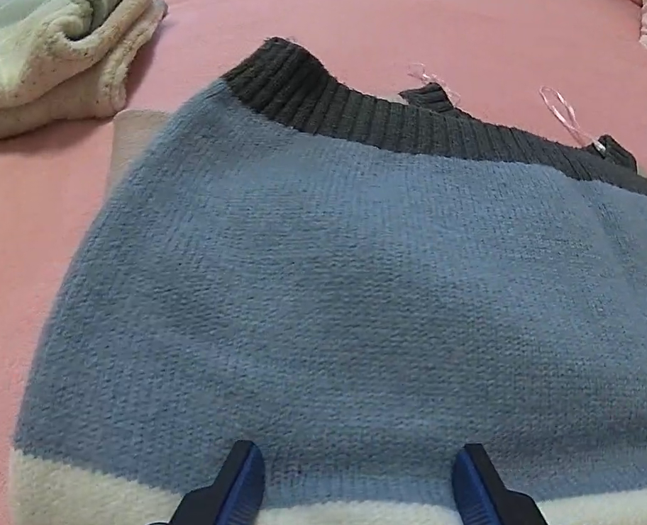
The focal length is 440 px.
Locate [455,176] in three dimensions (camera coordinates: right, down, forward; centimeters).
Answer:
(5.8, -4.1, 18.8)

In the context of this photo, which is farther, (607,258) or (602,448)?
(607,258)

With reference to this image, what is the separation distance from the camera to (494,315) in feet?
0.42

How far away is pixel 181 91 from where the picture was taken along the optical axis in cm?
25.9

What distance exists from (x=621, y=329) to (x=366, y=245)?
99 millimetres

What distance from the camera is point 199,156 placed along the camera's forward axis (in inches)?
6.61

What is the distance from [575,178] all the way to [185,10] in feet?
1.22

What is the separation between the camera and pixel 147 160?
0.15 metres

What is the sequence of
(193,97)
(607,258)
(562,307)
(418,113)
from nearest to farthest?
(562,307) < (607,258) < (193,97) < (418,113)

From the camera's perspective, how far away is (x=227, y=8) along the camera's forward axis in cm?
36.5

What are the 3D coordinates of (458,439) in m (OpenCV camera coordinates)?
(0.037, 0.048, 0.107)

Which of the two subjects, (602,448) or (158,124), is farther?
(158,124)

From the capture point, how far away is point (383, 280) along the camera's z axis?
5.44 inches

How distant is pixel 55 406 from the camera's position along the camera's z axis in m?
0.09

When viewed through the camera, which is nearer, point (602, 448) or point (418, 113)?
point (602, 448)

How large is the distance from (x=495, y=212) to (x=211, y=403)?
5.18 inches

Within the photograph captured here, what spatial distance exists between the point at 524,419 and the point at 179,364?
100 millimetres

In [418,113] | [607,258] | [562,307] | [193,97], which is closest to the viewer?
[562,307]

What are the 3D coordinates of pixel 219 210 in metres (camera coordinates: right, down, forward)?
(-0.037, -0.019, 0.154)

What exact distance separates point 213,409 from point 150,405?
17 mm

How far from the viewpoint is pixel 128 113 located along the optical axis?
192mm

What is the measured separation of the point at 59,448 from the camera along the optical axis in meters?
0.09

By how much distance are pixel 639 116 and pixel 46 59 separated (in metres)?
0.49
